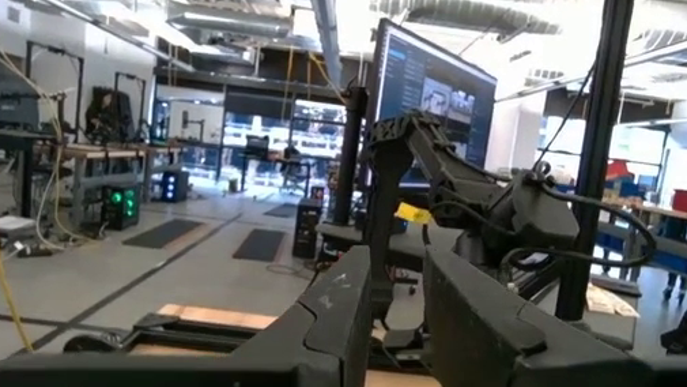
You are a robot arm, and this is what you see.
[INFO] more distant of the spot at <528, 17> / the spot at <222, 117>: the spot at <222, 117>
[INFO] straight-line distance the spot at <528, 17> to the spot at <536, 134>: 1.90 m
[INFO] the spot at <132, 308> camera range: 2.72 m
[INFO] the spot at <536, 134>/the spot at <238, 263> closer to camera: the spot at <238, 263>
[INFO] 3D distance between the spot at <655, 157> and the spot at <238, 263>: 5.17 m
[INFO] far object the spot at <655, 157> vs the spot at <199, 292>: the spot at <655, 157>
